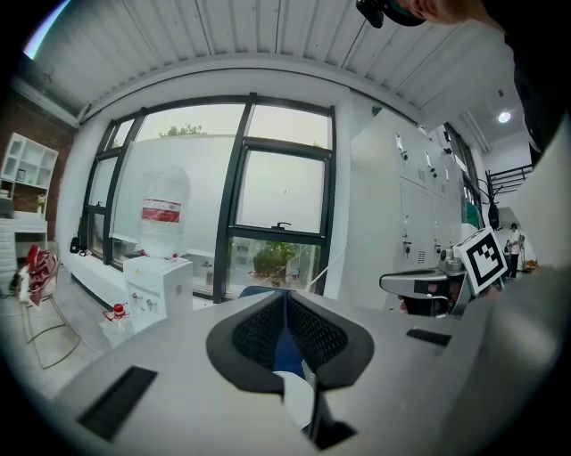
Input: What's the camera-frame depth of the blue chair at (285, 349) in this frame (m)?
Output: 0.500 meters
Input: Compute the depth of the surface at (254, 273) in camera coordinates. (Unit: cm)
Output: 125.1 centimeters
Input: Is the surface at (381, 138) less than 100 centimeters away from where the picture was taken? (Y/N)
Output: Y
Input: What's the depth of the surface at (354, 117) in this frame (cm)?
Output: 101.7 centimeters
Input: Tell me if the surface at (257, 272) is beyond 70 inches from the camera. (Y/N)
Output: N
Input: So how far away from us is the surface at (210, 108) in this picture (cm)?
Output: 121.9 centimeters
